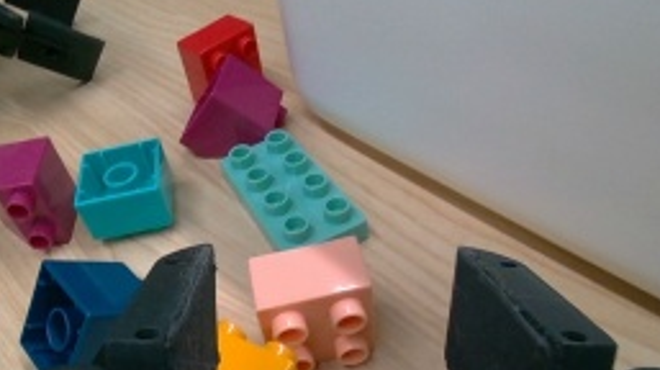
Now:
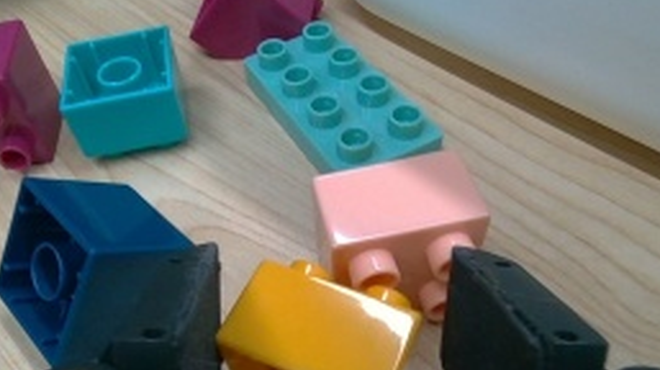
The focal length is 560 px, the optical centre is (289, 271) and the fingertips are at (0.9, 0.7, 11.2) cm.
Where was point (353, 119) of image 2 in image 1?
[297, 208]
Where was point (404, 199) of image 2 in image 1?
[313, 273]
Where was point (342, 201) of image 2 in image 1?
[267, 276]
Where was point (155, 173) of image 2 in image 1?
[147, 251]
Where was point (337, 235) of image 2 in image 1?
[261, 301]
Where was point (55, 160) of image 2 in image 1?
[71, 241]
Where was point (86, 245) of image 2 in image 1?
[84, 310]
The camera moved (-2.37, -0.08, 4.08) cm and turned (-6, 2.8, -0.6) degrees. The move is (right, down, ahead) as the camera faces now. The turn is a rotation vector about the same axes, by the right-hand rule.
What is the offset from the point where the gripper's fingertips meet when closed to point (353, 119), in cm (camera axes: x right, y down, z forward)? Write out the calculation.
Match in image 1: (297, 208)
Lens distortion: small
Corrected for the turn = (297, 208) rotated by (6, -2.8, 0.6) degrees = (270, 148)
Shift in x = 270 − 353 = -83 px
Pixels from centre = 270 − 289 = -19 px
Depth = (focal length × move right − pixels from centre × move ahead) ÷ shift = (560 × (-2.37) − (-19) × 4.08) ÷ (-83) = (-1327.2 − (-77.52)) ÷ (-83) = -1249.68 ÷ (-83) = 15.1 cm
Right of the camera = (x − centre x) × depth ÷ focal length = (353 − 289) × 15.1 ÷ 560 = 1.7 cm
Down from the camera = (y − centre y) × depth ÷ focal length = (119 − 271) × 15.1 ÷ 560 = -4.1 cm
Offset = (right, down, depth) − fingertips = (1.7, -4.1, 15.1) − (0.9, 0.7, 11.2) = (0.8, -4.8, 3.9) cm
Would closing now pinch that exact spot? no
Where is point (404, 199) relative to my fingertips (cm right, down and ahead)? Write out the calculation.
Match in image 1: (313, 273)
Lens distortion: small
Corrected for the turn = (313, 273) rotated by (6, -2.8, 0.6) degrees = (286, 214)
Shift in x = 286 − 404 = -118 px
Pixels from centre = 286 − 289 = -3 px
Depth = (focal length × move right − pixels from centre × move ahead) ÷ shift = (560 × (-2.37) − (-3) × 4.08) ÷ (-118) = (-1327.2 − (-12.24)) ÷ (-118) = -1314.96 ÷ (-118) = 11.1 cm
Right of the camera = (x − centre x) × depth ÷ focal length = (404 − 289) × 11.1 ÷ 560 = 2.3 cm
Down from the camera = (y − centre y) × depth ÷ focal length = (199 − 271) × 11.1 ÷ 560 = -1.4 cm
Offset = (right, down, depth) − fingertips = (2.3, -1.4, 11.1) − (0.9, 0.7, 11.2) = (1.4, -2.1, -0.1) cm
Would closing now pinch that exact spot? no
